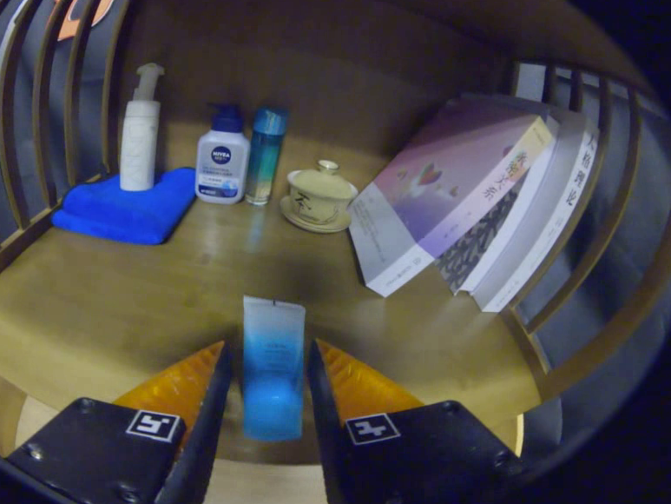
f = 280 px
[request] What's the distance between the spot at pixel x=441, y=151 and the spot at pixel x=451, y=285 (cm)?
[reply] Approximately 16.5 cm
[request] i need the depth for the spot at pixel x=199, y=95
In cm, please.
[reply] Approximately 24.8 cm
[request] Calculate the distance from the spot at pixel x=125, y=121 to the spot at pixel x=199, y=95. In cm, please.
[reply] Approximately 9.6 cm
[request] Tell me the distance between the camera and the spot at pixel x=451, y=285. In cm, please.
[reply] Approximately 29.9 cm
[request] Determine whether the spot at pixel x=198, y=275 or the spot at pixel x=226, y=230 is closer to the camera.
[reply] The spot at pixel x=198, y=275
